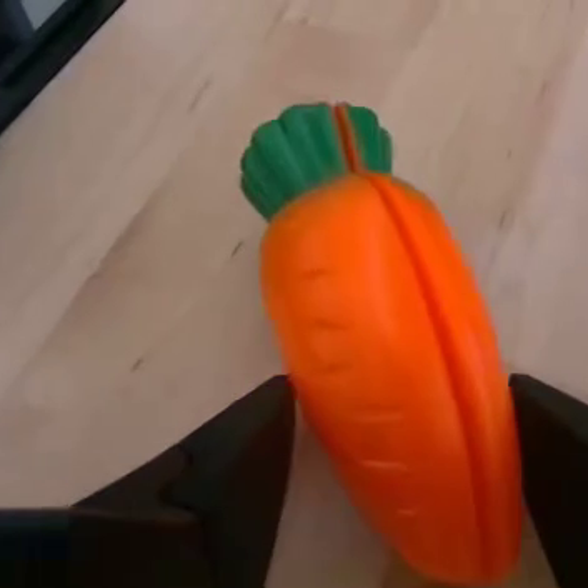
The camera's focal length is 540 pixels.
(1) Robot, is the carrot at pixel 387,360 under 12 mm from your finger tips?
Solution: No.
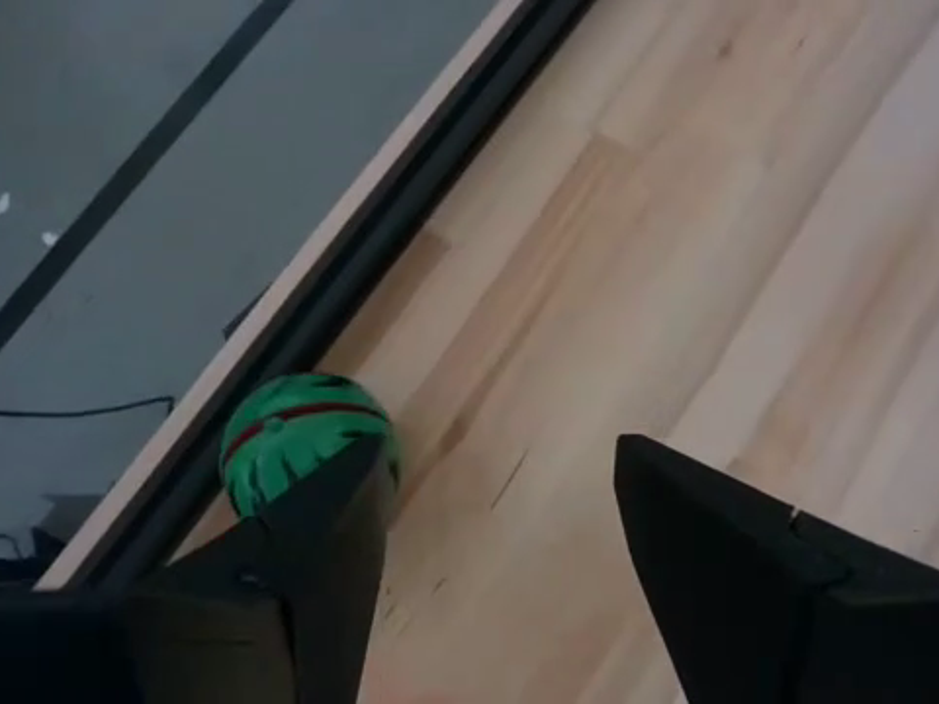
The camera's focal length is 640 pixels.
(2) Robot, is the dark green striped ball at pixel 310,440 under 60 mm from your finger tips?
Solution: No.
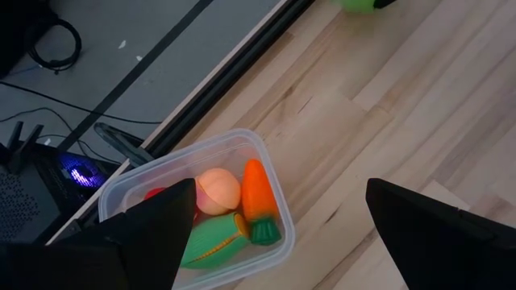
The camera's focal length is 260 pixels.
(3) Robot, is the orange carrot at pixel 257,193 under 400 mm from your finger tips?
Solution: Yes.
